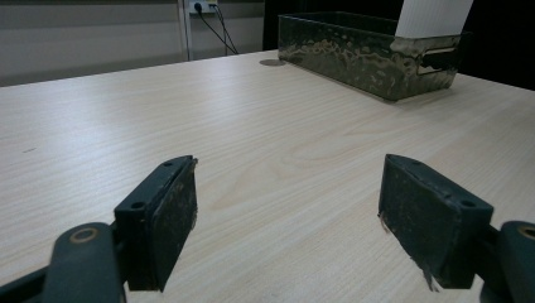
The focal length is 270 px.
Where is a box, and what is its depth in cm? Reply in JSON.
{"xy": [345, 46], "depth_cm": 38.0}
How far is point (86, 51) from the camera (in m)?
1.259
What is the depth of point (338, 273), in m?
0.147
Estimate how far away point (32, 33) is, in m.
1.137
